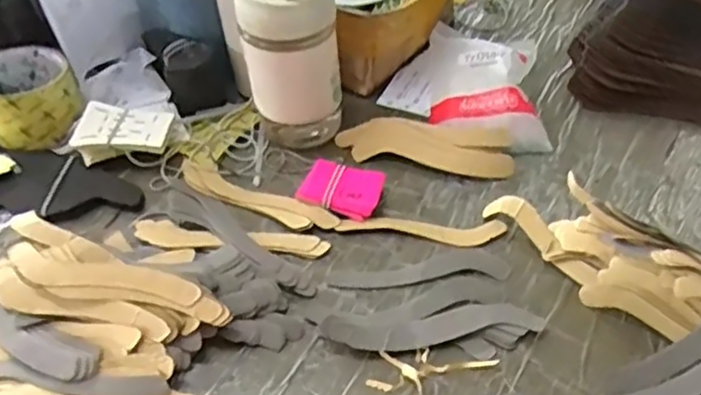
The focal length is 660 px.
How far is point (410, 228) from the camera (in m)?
0.58
